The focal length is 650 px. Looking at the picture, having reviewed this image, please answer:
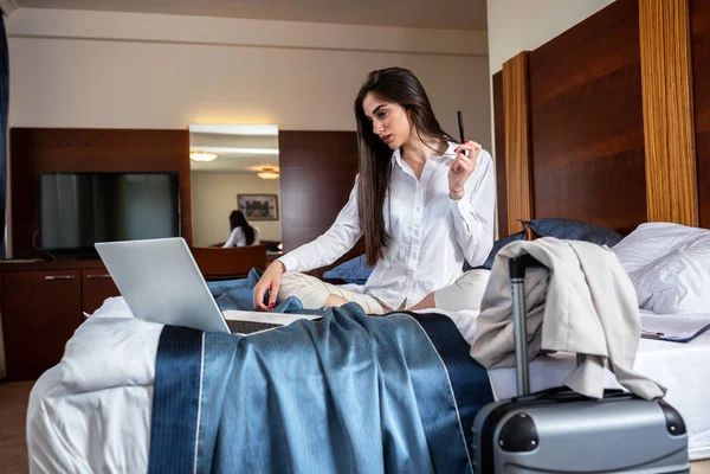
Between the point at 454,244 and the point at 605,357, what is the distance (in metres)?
0.99

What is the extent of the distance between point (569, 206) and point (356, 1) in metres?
2.54

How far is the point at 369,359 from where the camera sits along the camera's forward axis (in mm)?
1229

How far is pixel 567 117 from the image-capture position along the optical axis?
3.16 m

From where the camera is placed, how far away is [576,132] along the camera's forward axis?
10.1 feet

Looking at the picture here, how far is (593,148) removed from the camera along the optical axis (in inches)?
117

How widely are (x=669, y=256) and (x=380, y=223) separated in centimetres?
92

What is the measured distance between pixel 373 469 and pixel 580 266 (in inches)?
20.2

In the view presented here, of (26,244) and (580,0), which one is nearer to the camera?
(580,0)

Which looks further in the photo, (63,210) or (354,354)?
(63,210)

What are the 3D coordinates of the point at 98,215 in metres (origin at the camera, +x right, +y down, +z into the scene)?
(-1.92, -0.16, 4.90)

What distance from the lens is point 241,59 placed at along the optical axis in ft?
17.1

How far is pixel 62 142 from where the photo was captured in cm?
488

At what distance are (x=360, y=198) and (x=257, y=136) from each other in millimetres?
3111

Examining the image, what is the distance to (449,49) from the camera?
5.58 metres

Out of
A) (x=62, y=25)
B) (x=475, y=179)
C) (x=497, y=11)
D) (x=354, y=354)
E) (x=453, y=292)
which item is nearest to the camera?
(x=354, y=354)

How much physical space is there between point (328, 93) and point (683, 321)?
406 centimetres

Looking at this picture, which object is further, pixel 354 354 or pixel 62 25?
pixel 62 25

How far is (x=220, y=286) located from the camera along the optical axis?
232cm

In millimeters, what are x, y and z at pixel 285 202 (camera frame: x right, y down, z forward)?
(-563, -284, 5320)

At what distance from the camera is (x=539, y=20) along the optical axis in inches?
138

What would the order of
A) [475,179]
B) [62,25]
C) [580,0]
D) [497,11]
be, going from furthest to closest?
[62,25]
[497,11]
[580,0]
[475,179]

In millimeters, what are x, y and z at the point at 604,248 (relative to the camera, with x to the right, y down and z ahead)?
(472, 21, 1239)
